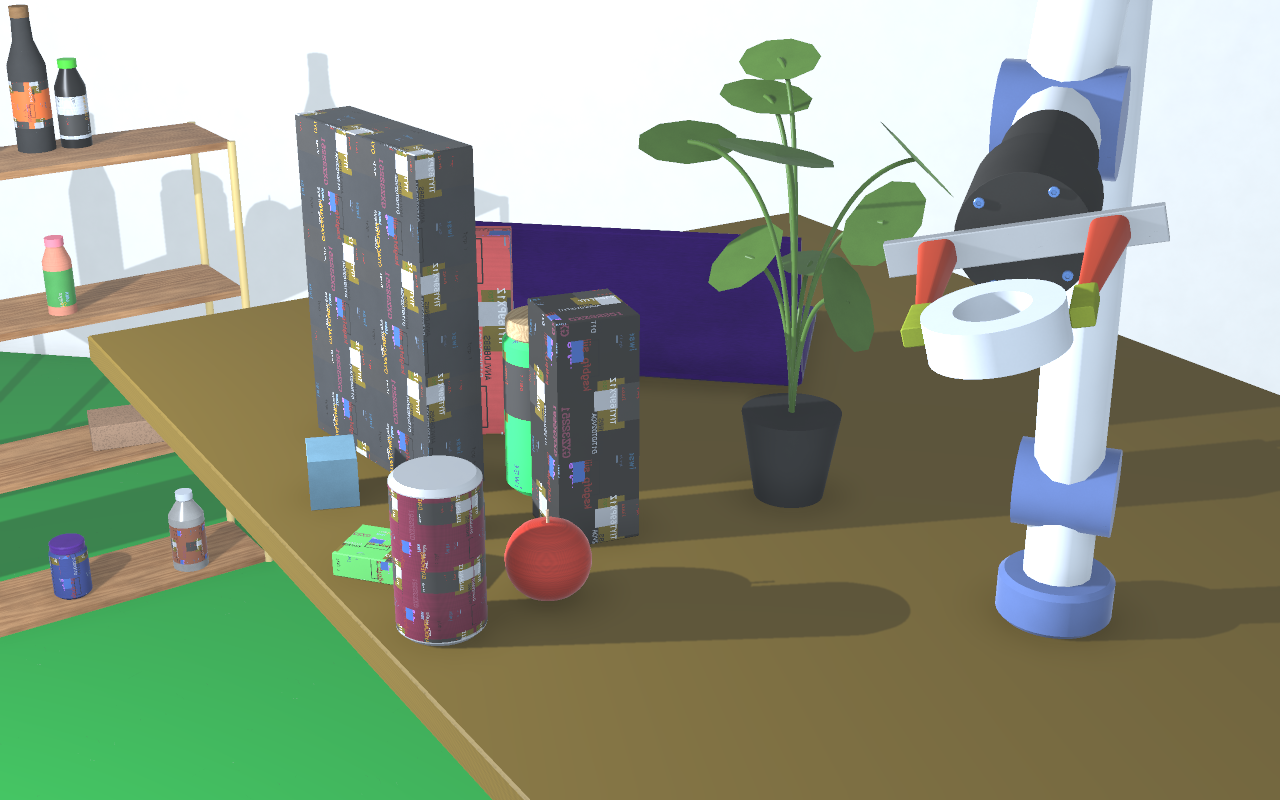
The estimated depth of the block located at (332, 472) from the camera is 4.4 feet.
The range from the camera to the spot at pixel (846, 266) is 4.2 feet.
The camera is separated from the can located at (438, 549) by 3.7 feet.
Of the spot at pixel (430, 88) and the box located at (391, 285), the lower depth value goes to the box located at (391, 285).
The spot at pixel (589, 68) is at a depth of 11.7 feet.
